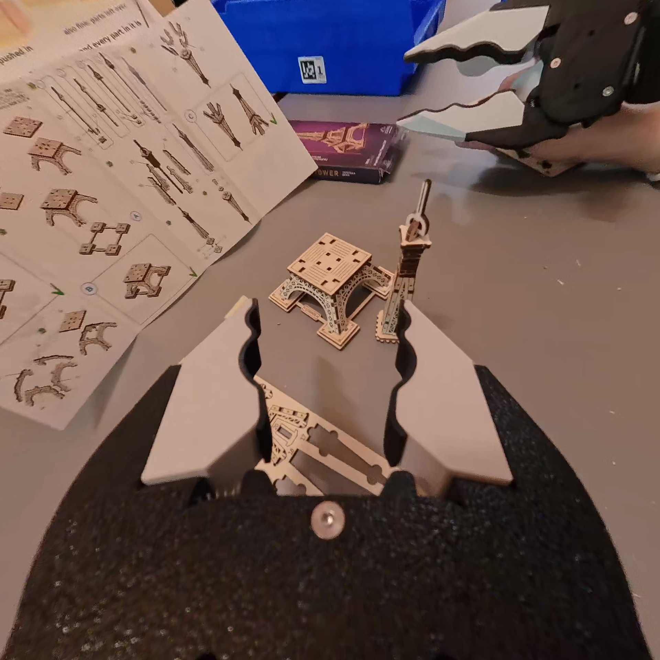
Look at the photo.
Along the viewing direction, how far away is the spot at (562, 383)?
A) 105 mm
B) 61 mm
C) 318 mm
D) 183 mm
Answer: D
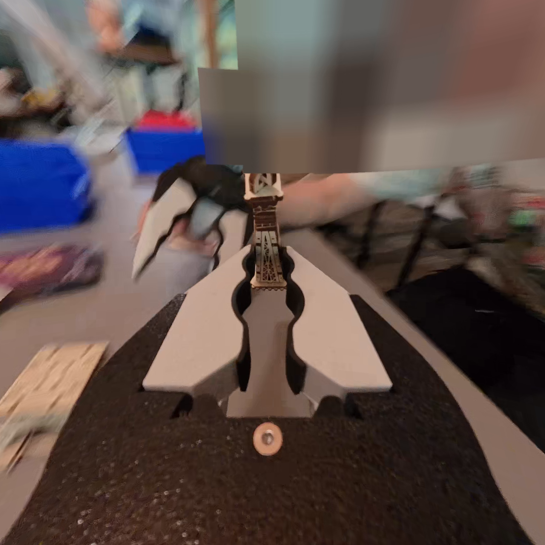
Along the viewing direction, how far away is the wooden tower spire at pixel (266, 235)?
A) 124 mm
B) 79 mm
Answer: A
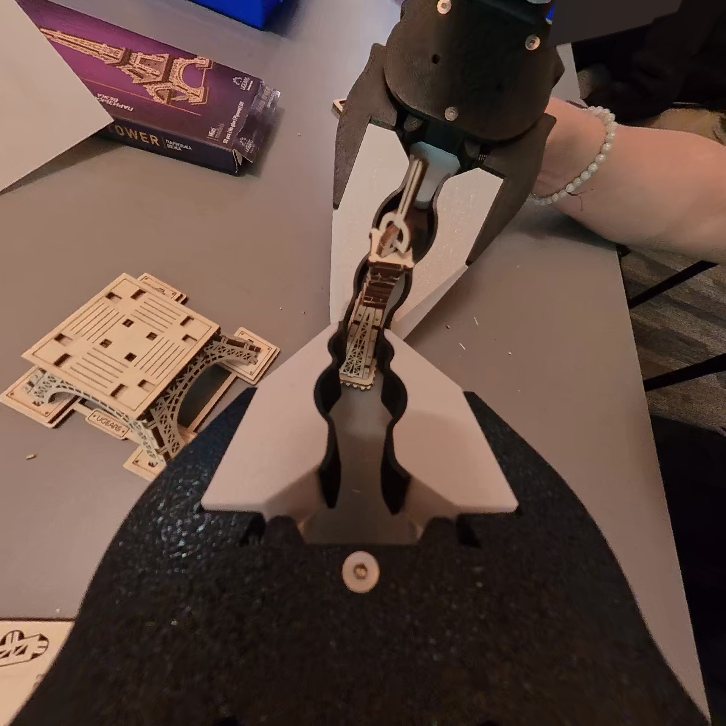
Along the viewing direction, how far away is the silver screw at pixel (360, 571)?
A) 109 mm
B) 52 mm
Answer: B
